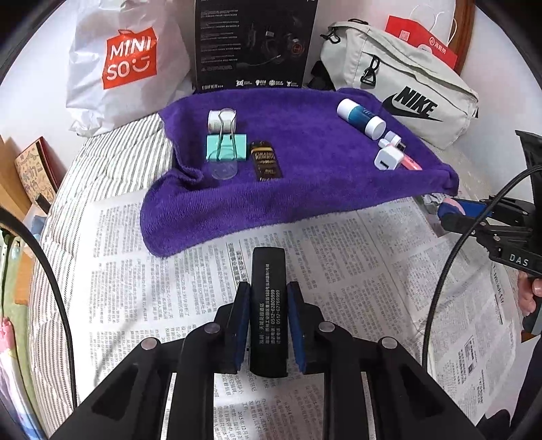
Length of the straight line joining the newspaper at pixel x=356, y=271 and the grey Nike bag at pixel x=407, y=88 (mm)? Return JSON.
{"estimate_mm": 370}
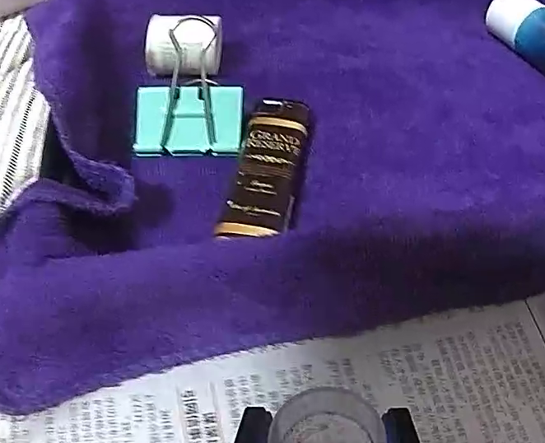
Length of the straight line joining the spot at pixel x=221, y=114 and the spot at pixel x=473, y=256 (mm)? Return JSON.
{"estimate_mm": 107}
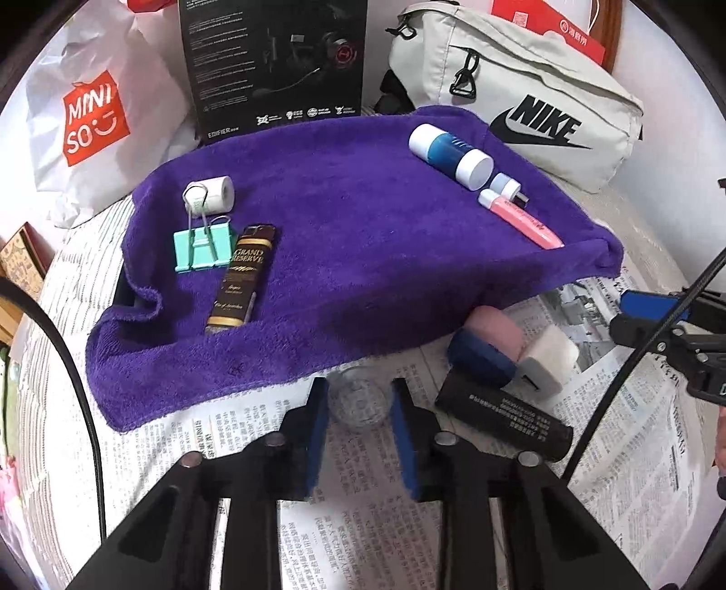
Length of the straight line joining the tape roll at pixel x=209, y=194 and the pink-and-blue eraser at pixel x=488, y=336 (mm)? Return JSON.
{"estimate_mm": 199}
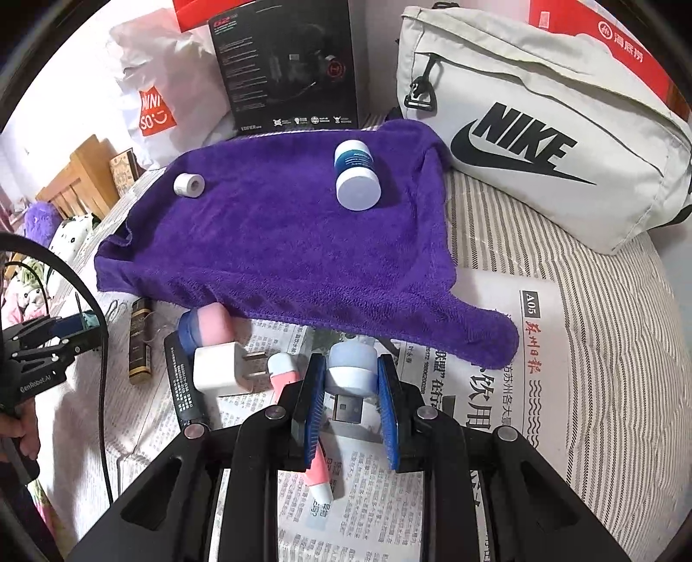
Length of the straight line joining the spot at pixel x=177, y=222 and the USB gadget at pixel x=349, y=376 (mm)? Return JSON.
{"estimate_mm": 265}
